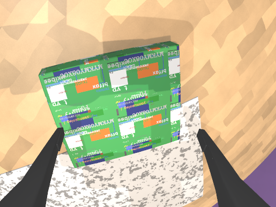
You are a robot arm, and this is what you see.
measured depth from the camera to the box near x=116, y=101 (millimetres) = 185
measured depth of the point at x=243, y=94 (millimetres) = 272
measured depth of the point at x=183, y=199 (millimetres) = 364
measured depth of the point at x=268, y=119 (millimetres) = 336
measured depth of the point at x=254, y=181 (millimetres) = 478
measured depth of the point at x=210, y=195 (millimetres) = 406
